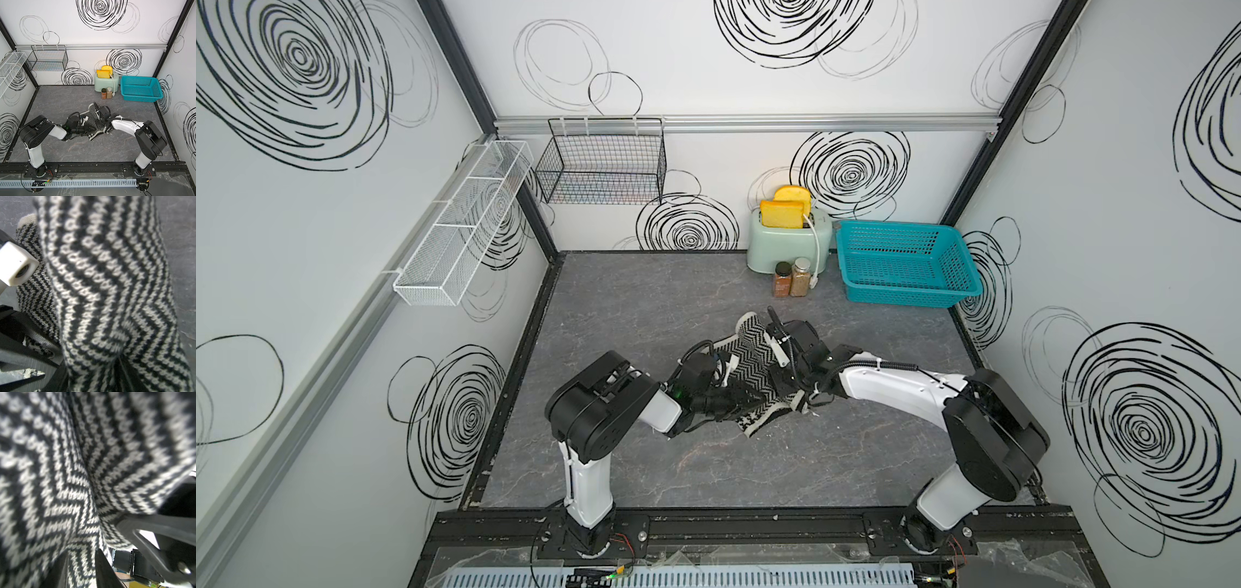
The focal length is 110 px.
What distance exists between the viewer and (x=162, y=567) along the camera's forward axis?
0.361ft

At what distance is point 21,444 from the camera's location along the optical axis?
4.4cm

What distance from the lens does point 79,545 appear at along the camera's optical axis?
0.104 metres

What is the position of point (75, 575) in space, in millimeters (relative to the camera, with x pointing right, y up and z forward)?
(-22, -78, 104)

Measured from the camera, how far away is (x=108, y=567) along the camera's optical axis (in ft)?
0.232

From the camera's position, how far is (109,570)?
2.69 inches

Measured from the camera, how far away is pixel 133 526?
10.3cm

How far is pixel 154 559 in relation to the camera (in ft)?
0.359

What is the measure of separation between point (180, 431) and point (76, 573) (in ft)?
0.412

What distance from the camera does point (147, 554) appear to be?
0.359 ft

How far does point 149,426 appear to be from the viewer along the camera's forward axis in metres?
0.054

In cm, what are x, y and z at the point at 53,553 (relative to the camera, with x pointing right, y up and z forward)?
(-3.3, -4.3, 7.6)

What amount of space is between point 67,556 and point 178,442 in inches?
3.77

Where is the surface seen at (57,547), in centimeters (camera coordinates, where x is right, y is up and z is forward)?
(-3.1, -4.1, 7.9)
